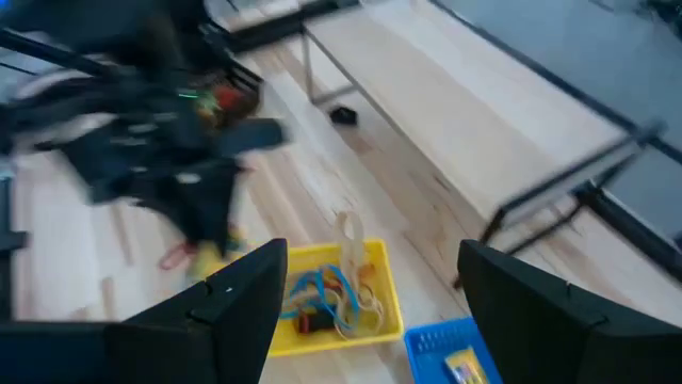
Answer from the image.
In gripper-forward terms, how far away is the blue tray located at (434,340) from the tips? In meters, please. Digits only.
0.188
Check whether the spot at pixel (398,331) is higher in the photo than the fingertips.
no
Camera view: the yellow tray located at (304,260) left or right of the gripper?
left
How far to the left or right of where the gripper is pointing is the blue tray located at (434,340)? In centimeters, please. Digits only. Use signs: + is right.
+8.6
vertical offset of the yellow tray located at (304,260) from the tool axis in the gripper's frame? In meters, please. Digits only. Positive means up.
-0.165
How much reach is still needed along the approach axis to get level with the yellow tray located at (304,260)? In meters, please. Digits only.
0.263
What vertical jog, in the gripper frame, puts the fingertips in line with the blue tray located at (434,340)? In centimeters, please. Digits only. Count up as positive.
-21.6
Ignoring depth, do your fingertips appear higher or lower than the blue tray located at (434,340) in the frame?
higher
